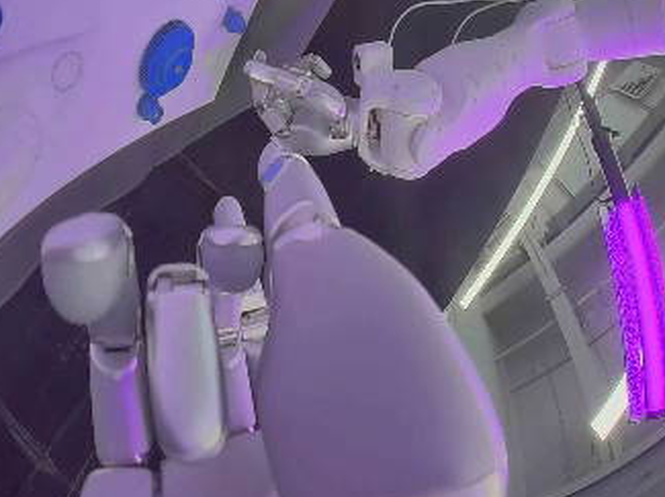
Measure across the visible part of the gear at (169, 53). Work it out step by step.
Real size ~ 6.1 cm
Endpoints: (148, 97), (185, 24)
Size in the image = sqrt((185 - 148)**2 + (97 - 24)**2) = 82 px
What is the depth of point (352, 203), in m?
1.136
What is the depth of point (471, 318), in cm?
258.2
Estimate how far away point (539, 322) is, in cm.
219.4
